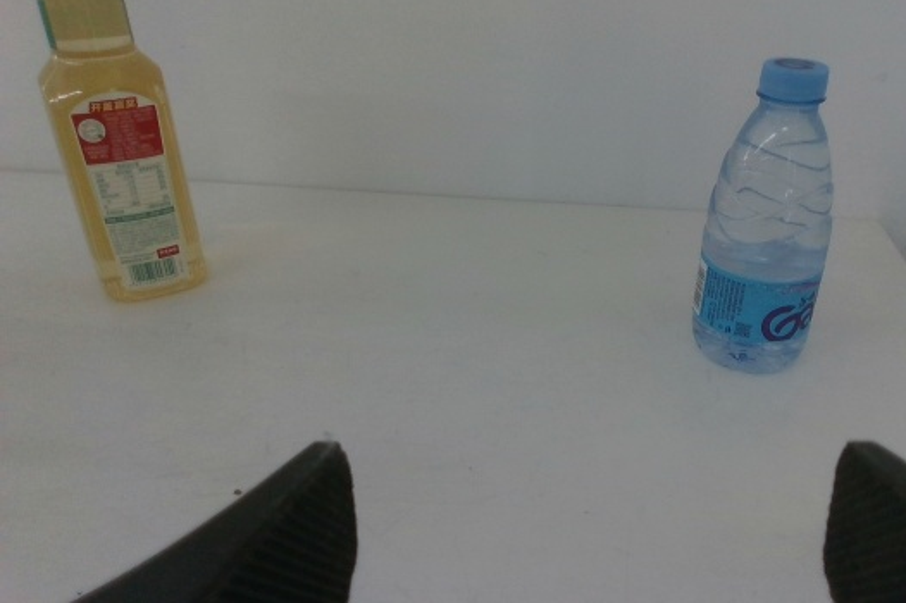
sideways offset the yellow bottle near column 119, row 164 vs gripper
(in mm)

247 millimeters left

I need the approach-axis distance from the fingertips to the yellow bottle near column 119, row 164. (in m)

0.33 meters

